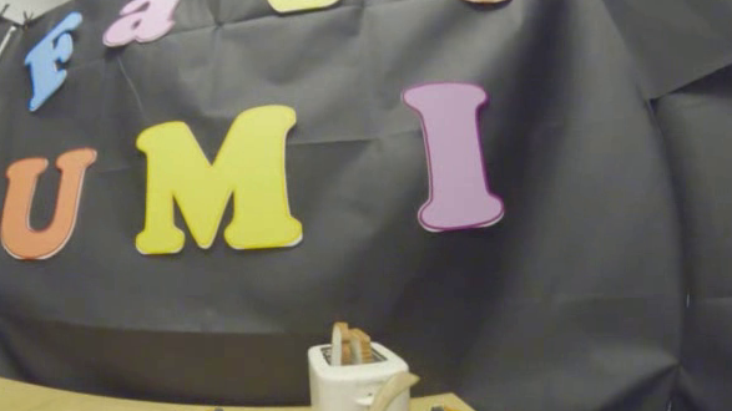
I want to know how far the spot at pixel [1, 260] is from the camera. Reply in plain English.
Somewhere near 738 millimetres.
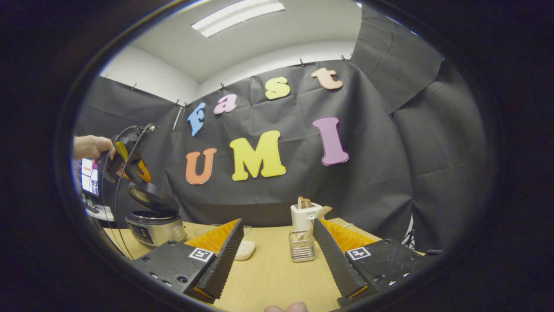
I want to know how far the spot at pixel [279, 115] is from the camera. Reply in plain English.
Somewhere near 888 millimetres.
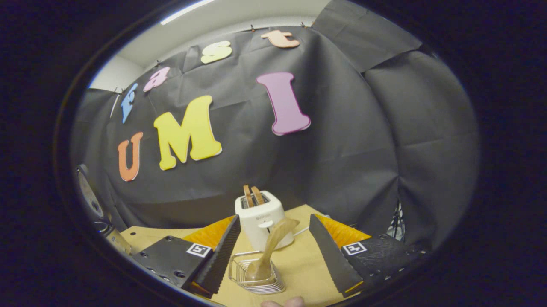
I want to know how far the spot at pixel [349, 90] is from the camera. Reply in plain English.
Somewhere near 470 millimetres.
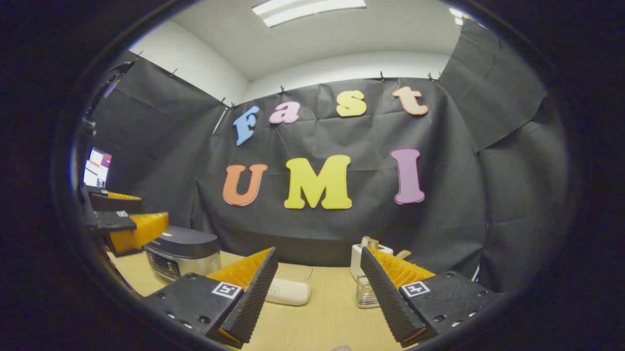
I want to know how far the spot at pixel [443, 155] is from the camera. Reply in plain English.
Somewhere near 681 millimetres.
